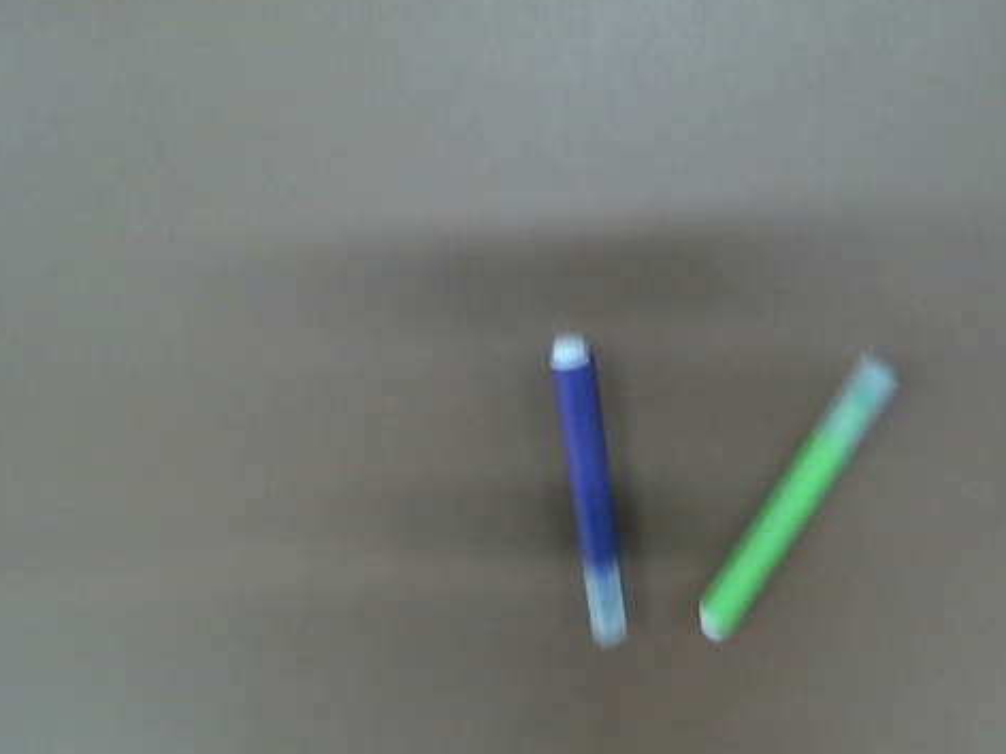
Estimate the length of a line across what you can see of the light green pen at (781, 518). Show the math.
Physical size ≈ 13.5 cm
Edge pixels: (704, 634), (884, 365)
Apparent size = sqrt((884 - 704)^2 + (634 - 365)^2) = 324 px
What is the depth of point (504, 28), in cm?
26.9
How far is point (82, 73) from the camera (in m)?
0.281
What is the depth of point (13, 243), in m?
0.310
